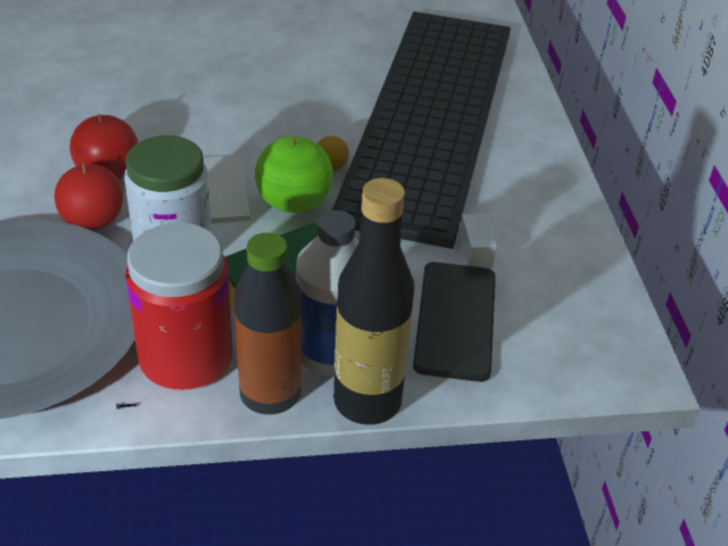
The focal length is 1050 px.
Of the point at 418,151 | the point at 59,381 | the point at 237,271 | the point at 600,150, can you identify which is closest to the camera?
the point at 59,381

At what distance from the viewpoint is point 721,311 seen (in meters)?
1.12

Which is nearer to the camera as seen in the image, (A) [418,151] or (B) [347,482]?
(A) [418,151]

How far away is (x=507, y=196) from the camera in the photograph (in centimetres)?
112.3

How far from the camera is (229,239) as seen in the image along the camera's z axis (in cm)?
105.3

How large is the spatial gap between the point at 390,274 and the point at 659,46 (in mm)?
624

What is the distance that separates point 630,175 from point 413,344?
52.7cm

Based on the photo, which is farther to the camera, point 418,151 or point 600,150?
point 600,150

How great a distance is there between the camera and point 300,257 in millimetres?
874

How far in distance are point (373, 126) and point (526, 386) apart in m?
0.39

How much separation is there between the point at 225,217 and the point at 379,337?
31.3cm

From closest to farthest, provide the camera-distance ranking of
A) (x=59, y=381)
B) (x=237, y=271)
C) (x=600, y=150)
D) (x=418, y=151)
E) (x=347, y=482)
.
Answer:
(x=59, y=381), (x=237, y=271), (x=418, y=151), (x=600, y=150), (x=347, y=482)

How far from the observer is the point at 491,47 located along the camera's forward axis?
131.1cm

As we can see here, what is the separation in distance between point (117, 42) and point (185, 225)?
1.736 ft

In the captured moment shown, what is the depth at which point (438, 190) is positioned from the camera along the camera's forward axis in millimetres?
1098

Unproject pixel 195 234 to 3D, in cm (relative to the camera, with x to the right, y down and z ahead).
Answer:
(-13.9, -3.1, 86.3)

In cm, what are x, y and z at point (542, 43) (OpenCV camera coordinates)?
(28.9, -37.1, 169.6)

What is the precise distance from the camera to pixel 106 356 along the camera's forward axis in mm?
909

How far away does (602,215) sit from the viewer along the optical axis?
1.11 metres

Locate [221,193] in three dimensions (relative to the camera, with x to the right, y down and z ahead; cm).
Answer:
(-14.9, -8.3, 109.3)

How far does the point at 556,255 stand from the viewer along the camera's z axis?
1058 millimetres

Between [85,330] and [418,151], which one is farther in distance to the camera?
[418,151]

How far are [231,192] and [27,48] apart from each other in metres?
0.39
